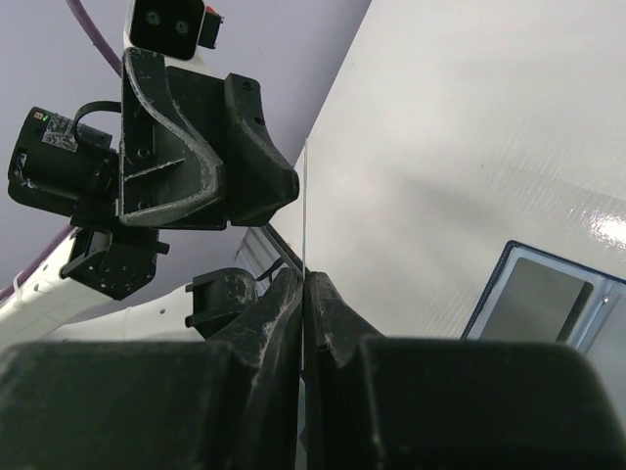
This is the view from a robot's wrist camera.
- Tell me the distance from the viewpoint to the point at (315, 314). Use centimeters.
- The point at (315, 314) sits about 9.6 centimeters away.
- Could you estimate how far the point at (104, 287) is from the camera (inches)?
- 13.6 inches, roughly.
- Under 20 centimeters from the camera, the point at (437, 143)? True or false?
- False
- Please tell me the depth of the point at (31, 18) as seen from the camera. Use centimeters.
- Approximately 49.1 centimeters.
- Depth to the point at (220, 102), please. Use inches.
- 9.8 inches.
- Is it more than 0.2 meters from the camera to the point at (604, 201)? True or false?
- True
